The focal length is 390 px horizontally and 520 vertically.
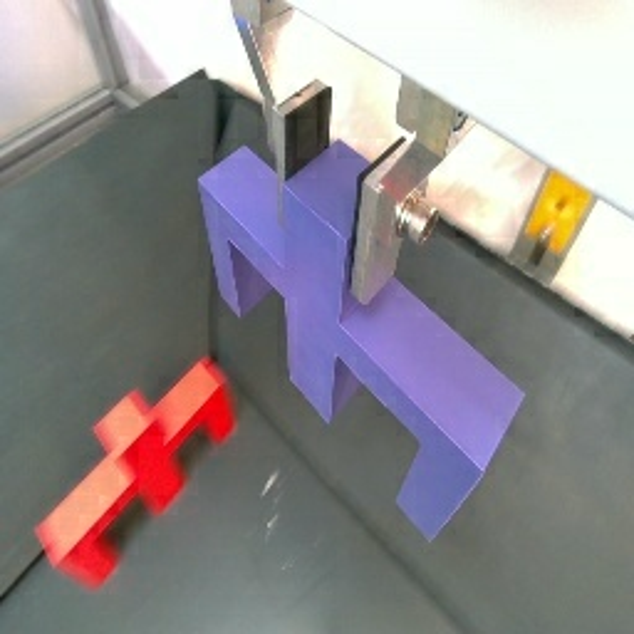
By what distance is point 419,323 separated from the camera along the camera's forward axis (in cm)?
15.7

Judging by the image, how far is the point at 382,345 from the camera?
0.496 feet

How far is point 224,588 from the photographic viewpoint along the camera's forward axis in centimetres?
33.5

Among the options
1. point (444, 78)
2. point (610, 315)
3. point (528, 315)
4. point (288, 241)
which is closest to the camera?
point (444, 78)

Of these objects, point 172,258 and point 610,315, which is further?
point 172,258

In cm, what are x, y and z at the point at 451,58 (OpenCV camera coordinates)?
(2.7, -3.7, 7.3)

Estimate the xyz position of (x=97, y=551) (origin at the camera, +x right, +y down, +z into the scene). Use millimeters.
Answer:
(-173, 142, 313)

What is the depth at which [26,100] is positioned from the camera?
0.68 m

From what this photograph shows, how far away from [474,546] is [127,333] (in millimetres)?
350

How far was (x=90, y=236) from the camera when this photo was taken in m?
0.36

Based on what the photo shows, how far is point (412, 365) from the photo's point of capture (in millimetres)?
148

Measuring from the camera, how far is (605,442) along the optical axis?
0.27 meters

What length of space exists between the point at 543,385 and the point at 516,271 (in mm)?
67

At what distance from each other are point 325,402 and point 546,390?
0.612ft

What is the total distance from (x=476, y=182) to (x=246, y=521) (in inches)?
12.58

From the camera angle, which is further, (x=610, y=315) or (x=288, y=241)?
(x=610, y=315)

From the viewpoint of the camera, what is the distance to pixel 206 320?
0.44m

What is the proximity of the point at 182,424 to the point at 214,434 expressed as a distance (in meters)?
0.06

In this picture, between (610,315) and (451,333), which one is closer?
(451,333)

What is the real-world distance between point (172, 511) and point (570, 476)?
335 mm

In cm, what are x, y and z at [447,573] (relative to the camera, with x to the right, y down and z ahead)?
(11.7, 16.2, 32.7)

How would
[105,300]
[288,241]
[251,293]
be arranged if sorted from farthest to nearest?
[105,300] > [251,293] > [288,241]

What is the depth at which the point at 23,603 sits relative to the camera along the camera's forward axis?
32.9 centimetres
